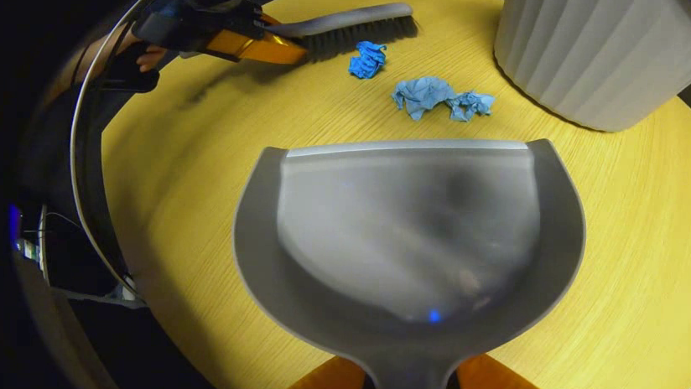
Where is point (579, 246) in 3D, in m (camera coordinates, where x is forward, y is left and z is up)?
(0.093, -0.115, -0.027)

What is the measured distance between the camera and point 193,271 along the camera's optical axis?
21.3 cm

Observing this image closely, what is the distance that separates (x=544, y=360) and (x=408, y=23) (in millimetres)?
415

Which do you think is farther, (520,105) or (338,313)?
(520,105)

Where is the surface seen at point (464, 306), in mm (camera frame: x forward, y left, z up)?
(130, -67, -73)

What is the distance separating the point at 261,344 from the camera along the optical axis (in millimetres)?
173

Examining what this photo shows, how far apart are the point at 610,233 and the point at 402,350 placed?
0.19 m

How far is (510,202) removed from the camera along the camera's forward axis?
151 mm

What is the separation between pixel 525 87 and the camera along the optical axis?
19.0 centimetres

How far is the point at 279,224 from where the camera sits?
180mm

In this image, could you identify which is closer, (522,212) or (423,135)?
(522,212)

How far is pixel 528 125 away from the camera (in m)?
0.19

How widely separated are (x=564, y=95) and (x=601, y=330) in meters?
0.22

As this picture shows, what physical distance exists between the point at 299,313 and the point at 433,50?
31.2 cm

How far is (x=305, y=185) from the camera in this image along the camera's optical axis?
192mm

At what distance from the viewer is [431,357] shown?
0.10m

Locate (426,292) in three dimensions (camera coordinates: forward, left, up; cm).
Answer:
(14.3, -4.6, -6.5)

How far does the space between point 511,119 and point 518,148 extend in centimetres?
5.4

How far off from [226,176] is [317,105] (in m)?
0.12

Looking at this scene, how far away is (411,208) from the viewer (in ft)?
0.55

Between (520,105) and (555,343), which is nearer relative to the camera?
(555,343)
